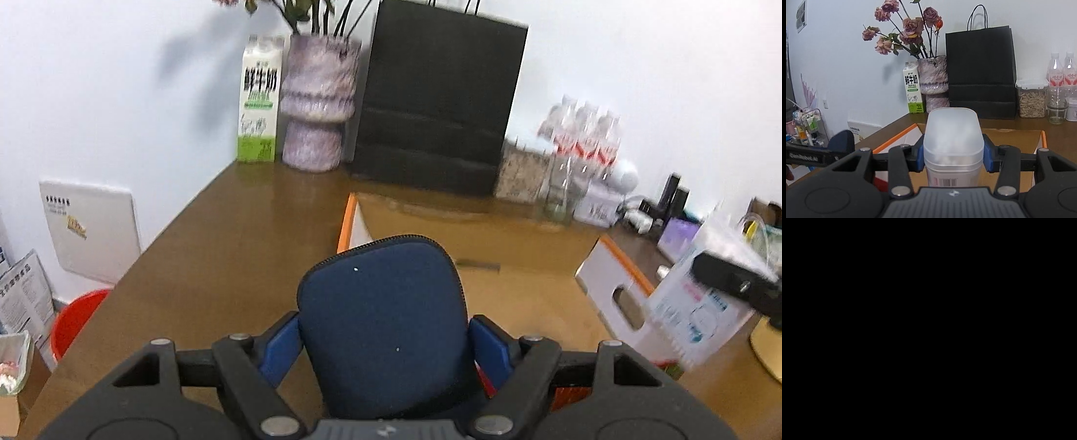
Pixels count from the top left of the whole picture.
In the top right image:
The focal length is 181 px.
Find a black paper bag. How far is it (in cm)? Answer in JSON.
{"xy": [981, 75], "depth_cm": 65.2}
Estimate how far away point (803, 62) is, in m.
1.50
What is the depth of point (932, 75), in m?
0.72
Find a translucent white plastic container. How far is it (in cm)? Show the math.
Position in the image: (953, 134)
Opposite edges: (923, 147), (984, 147)
Span in pixels = 984 − 923 = 61 px
True span ≈ 3.7 cm
Distance from the camera = focal length × true span ÷ span in pixels = 181 × 3.7 ÷ 61 = 11.0 cm
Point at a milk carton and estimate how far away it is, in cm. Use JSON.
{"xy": [913, 90], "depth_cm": 80.9}
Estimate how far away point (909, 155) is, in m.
0.10
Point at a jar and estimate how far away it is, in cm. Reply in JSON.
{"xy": [1030, 99], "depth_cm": 59.9}
